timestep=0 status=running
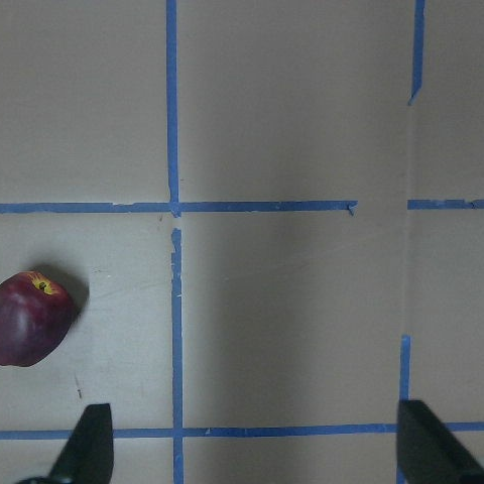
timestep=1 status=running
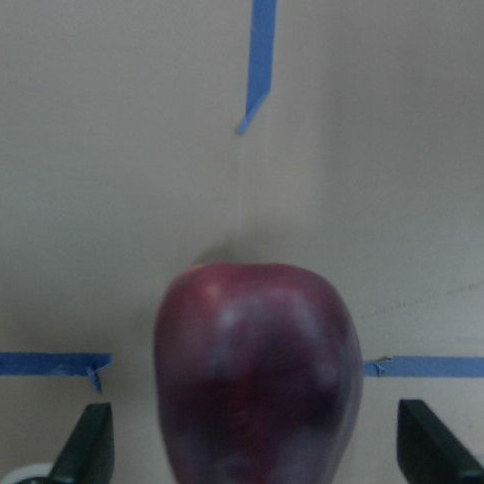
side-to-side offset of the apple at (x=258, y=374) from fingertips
0.4 cm to the right.
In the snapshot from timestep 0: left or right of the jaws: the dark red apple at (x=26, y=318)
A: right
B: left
B: left
